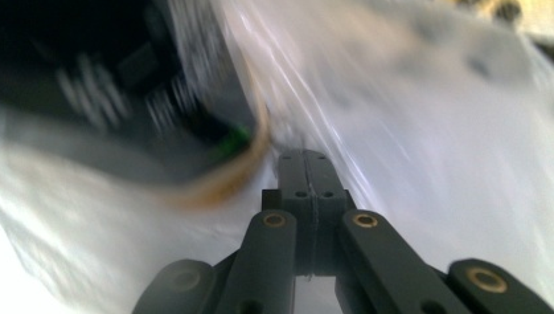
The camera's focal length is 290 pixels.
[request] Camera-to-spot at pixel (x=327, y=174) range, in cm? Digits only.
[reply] 8.9
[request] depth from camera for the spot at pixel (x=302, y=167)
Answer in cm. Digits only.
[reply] 9.3
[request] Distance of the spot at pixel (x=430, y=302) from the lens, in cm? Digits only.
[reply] 4.6
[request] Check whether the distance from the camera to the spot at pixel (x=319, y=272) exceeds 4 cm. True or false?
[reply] true
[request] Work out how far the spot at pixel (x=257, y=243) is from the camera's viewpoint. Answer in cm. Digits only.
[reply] 6.1
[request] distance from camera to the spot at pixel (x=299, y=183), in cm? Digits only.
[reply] 8.4
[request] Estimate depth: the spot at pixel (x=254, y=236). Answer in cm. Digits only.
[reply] 6.3
